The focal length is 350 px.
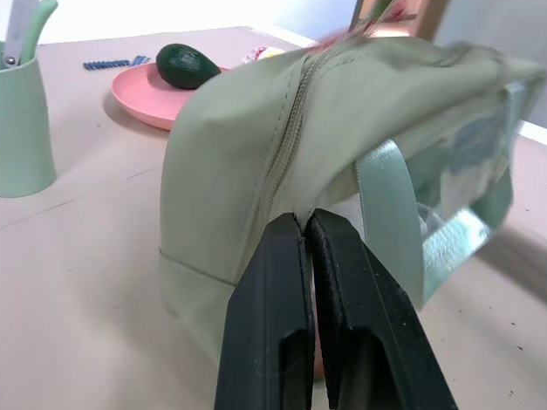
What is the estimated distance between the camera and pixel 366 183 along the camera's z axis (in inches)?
4.27

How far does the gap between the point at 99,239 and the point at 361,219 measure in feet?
0.72

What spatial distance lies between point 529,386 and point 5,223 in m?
0.39

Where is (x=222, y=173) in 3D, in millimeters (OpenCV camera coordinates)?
(-18, -12, 124)

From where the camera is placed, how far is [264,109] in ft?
0.38

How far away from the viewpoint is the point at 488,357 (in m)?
0.23

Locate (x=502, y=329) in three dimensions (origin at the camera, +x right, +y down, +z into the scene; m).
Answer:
(0.169, 0.092, 0.249)

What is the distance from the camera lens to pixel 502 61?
0.15 meters

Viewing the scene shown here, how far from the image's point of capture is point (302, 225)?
10.2 cm

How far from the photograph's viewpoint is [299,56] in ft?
0.43

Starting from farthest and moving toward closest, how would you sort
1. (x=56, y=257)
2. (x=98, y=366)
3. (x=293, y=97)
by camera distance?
(x=56, y=257) > (x=98, y=366) > (x=293, y=97)

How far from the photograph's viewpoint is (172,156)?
0.13 metres

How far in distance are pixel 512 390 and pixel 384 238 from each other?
0.18 meters

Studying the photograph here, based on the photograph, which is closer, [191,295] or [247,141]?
[247,141]

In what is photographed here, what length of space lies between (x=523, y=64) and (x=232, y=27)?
0.80 m

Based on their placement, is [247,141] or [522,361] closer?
[247,141]

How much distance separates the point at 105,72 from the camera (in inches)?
19.77

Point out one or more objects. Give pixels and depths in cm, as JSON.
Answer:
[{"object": "pink plate", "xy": [156, 100], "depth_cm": 44.3}, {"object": "avocado", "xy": [188, 65], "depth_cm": 45.7}]
